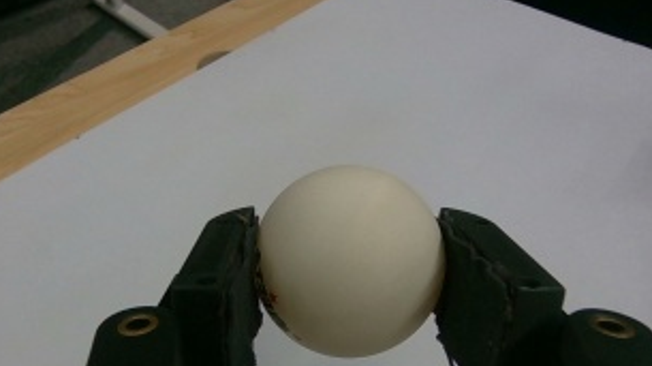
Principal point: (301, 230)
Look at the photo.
[request] How many centimetres is the white ball from the camera along each axis? The axes are x right, y down, z forward; give signed x, y, z.
[reply] (1.0, 0.4, 8.8)
